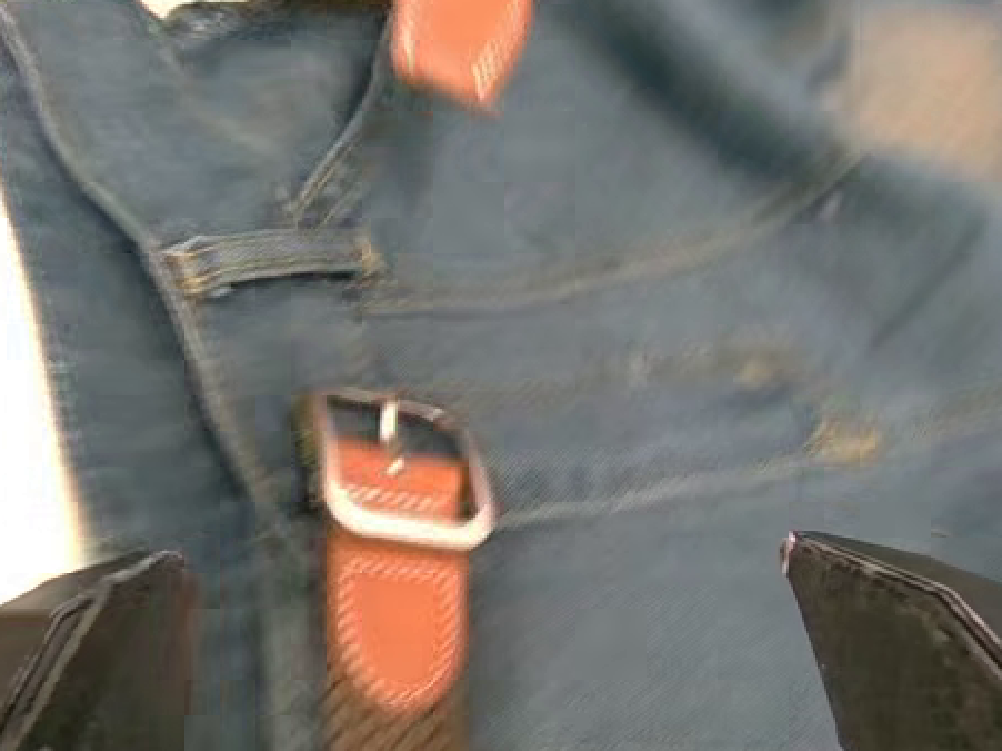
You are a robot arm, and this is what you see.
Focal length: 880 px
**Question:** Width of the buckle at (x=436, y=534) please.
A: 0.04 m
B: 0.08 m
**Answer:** A

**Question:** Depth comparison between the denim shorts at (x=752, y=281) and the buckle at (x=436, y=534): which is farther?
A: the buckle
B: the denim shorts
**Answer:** B

